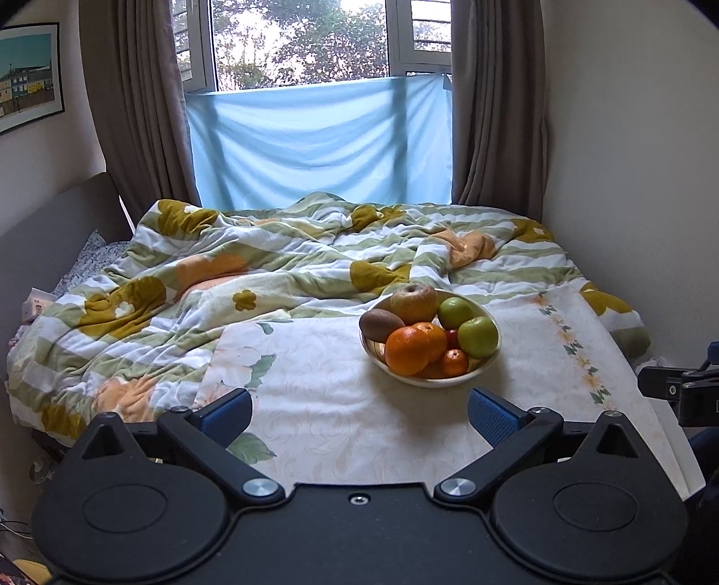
Roughly how far is point 205,401 from the floral cloth located at 324,405 in the actual scene? I need it in meters. Just the number.
Answer: 0.16
Depth order question: does point 205,401 come after point 233,225 going away from the camera? Reply YES or NO.
Answer: NO
depth of the floral cloth located at 324,405
I need it in meters. Just the number.
Answer: 0.40
Depth check: which is nearer the camera, point 533,206 or the bowl located at 488,356?
Answer: bowl located at 488,356
depth of point 169,181
I need it in meters. Just the number.
Answer: 1.30
